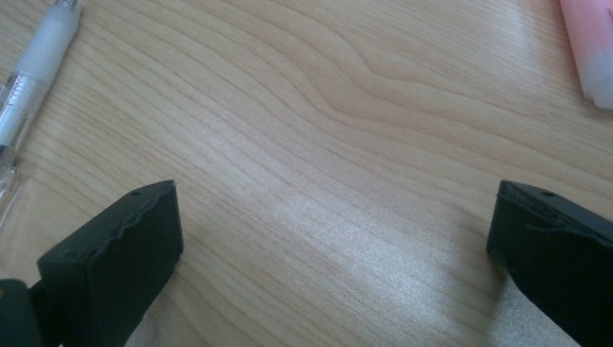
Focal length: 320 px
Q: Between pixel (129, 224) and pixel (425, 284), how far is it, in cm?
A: 8.0 cm
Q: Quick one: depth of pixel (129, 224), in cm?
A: 6.3 cm
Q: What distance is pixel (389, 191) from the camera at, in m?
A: 0.105 m
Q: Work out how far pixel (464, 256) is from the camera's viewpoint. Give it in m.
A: 0.096 m
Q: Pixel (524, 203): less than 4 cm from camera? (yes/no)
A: no
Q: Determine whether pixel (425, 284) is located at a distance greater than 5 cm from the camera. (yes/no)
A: yes
